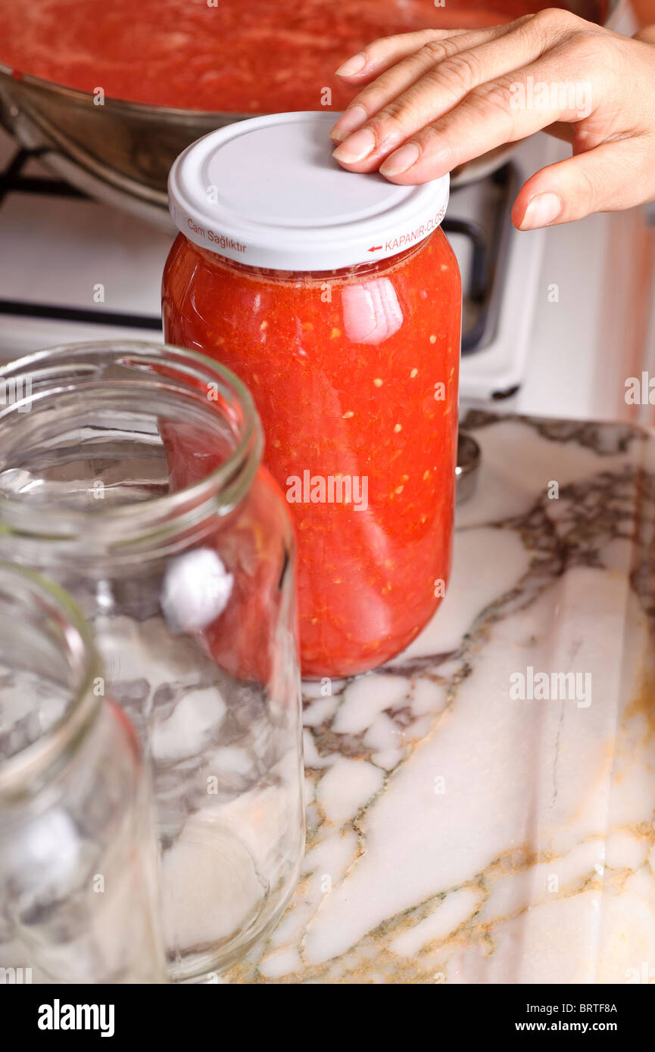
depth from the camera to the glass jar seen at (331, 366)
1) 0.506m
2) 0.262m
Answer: 1)
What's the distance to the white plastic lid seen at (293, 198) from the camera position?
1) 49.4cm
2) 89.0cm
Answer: 1)
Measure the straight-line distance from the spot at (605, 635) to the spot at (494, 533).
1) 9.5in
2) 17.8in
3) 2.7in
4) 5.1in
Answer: 3)
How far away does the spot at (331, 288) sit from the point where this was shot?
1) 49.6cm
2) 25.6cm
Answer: 1)
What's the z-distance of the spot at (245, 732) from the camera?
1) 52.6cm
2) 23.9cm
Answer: 1)
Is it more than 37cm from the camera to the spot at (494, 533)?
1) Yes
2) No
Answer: 1)
